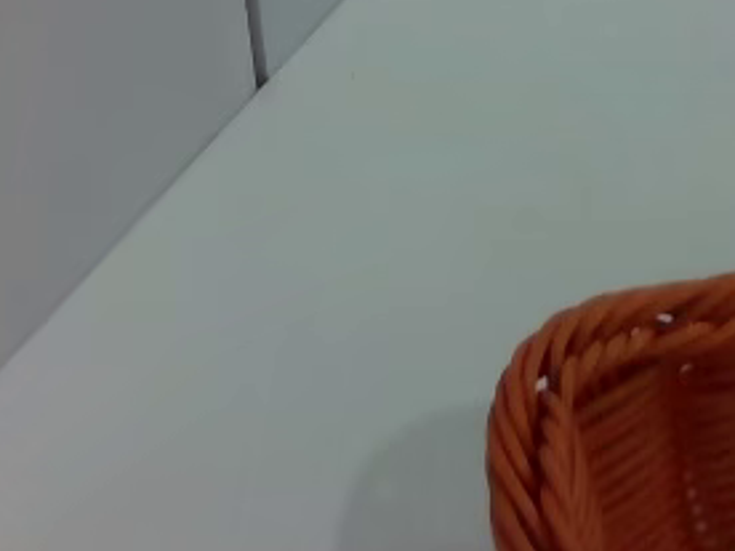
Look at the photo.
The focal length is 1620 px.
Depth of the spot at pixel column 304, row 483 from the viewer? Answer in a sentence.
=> The spot at pixel column 304, row 483 lies at roughly 44.6 cm from the camera.
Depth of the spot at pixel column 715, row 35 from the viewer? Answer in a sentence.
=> The spot at pixel column 715, row 35 lies at roughly 54.7 cm from the camera.
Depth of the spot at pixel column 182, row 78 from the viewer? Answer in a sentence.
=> The spot at pixel column 182, row 78 lies at roughly 47.8 cm from the camera.
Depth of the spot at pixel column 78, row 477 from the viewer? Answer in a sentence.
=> The spot at pixel column 78, row 477 lies at roughly 44.6 cm from the camera.
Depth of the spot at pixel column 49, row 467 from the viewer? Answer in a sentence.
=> The spot at pixel column 49, row 467 lies at roughly 44.8 cm from the camera.
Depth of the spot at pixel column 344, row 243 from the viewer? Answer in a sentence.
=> The spot at pixel column 344, row 243 lies at roughly 49.6 cm from the camera.
